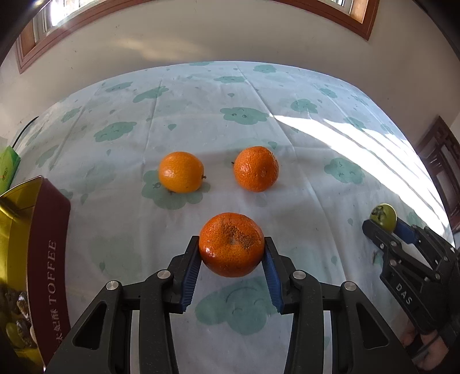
Check whether the large orange mandarin at (230, 244) measures more than 2 inches from side to side. Reply YES or NO. Answer: NO
What's the camera's distance to the large orange mandarin at (230, 244)? Answer: 4 inches
